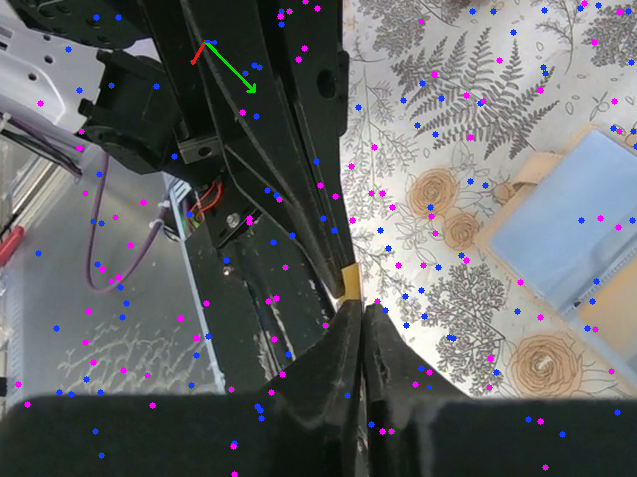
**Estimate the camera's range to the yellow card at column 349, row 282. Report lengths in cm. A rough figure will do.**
19 centimeters

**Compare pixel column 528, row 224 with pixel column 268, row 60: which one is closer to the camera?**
pixel column 268, row 60

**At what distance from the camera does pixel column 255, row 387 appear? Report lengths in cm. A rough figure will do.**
41 centimeters

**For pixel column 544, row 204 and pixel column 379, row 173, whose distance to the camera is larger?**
pixel column 379, row 173

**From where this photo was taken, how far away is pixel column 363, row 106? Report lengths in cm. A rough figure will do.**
43 centimeters

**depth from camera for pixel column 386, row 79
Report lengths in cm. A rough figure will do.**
43 centimeters

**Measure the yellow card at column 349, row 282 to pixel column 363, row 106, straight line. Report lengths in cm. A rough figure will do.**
28 centimeters

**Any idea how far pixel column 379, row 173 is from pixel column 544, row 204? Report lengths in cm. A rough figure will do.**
15 centimeters

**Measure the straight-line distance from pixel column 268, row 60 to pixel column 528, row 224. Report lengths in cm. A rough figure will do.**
20 centimeters

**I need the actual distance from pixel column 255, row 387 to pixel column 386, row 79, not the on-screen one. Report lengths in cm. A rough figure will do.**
28 centimeters

